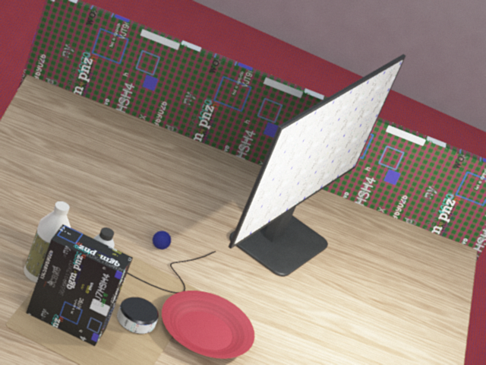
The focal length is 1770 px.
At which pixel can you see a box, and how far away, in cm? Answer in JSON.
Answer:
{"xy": [78, 284], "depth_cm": 359.5}

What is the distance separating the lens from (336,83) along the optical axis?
6643mm

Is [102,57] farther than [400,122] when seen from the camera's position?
No

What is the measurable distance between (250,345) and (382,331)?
0.380 m

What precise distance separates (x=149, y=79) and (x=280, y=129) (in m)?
0.701

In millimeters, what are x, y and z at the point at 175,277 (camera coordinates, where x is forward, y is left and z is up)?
(3927, 151, -212)

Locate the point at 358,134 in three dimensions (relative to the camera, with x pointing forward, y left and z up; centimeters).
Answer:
(416.8, -27.1, 11.4)

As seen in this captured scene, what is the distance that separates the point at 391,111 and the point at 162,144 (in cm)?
241.4

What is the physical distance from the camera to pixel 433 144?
4274 mm

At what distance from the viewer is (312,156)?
3.981 m

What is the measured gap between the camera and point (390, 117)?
6577mm

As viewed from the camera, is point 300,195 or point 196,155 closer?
point 300,195

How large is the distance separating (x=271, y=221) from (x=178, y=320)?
14.06 inches

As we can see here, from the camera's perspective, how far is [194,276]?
12.984ft

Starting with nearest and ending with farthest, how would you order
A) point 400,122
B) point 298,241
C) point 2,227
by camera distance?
1. point 2,227
2. point 298,241
3. point 400,122

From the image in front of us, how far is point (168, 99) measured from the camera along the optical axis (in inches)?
170.80

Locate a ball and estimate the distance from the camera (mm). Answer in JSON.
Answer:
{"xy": [162, 239], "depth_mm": 3966}

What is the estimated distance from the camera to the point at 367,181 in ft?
14.312

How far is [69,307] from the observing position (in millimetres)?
3631
